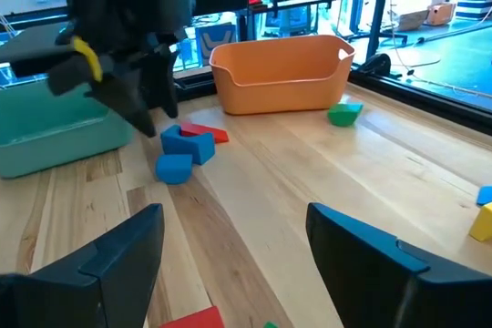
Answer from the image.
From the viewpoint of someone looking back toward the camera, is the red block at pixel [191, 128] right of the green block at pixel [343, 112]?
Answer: yes
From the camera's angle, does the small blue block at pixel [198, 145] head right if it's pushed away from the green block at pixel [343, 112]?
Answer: no
